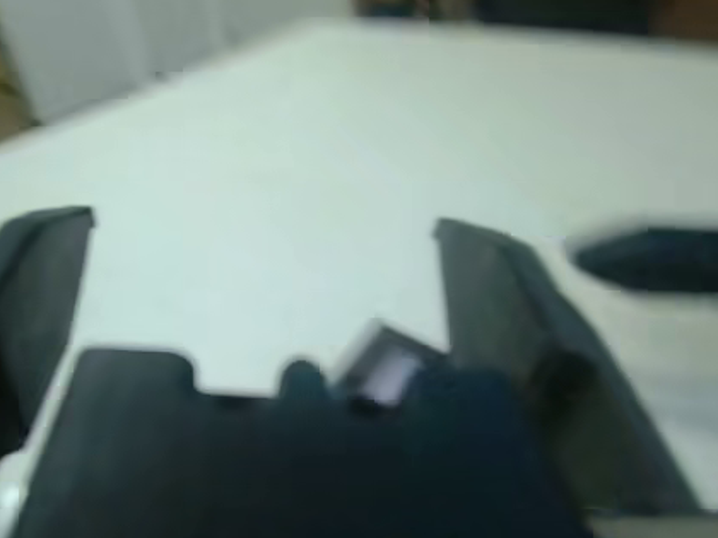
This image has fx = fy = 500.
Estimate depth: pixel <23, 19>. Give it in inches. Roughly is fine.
82
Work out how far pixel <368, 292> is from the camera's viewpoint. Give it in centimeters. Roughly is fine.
32
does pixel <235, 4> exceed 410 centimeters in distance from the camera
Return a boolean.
false
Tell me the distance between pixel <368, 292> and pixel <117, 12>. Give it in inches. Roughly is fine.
105
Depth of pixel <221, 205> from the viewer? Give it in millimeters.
416
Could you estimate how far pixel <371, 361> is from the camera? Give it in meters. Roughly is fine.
0.27
